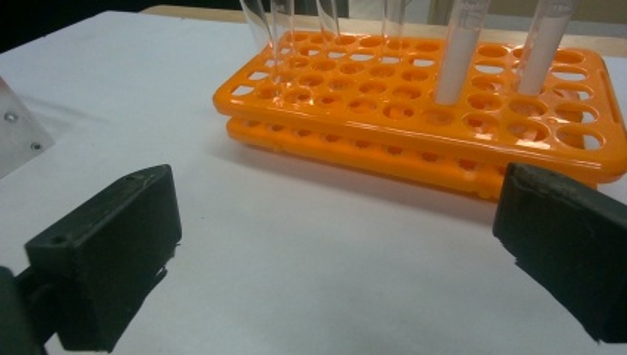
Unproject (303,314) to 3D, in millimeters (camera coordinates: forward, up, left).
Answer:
(158, -67, 4)

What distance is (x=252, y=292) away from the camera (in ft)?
0.56

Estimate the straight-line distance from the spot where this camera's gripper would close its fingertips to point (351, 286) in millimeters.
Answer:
72

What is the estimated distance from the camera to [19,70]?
0.43 metres

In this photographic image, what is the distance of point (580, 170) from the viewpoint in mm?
150

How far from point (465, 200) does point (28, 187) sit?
1.067 feet

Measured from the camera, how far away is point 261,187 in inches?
8.87

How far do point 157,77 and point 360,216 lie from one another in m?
0.30

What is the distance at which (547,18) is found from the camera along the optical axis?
0.16 meters

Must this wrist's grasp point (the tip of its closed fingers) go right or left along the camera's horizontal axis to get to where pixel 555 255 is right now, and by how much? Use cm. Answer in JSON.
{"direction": "right", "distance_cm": 4.3}

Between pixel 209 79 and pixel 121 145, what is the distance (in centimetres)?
12.2

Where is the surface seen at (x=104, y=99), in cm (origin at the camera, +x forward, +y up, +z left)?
(34.6, 8.6, 22.6)

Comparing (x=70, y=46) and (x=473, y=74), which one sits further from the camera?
(x=70, y=46)

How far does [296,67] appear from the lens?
10.00 inches

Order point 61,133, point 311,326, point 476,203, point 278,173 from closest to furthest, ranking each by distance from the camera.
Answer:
1. point 311,326
2. point 476,203
3. point 278,173
4. point 61,133

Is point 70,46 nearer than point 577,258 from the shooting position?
No

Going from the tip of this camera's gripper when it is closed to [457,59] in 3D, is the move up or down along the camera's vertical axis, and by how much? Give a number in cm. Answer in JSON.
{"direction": "up", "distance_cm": 7.2}

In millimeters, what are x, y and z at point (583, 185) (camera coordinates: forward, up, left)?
(68, -2, -58)

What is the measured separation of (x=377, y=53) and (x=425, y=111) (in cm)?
8.0

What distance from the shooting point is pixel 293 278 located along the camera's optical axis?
0.17 metres

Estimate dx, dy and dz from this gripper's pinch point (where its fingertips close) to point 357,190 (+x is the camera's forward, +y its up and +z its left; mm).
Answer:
(101, 1, -21)

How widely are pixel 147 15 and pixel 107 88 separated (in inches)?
10.22

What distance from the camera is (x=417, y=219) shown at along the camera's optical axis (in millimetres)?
192

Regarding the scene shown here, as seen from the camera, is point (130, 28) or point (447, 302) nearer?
point (447, 302)

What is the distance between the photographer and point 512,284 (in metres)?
0.16

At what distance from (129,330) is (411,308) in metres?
0.14

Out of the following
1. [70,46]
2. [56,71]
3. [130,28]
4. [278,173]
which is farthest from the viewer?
[130,28]
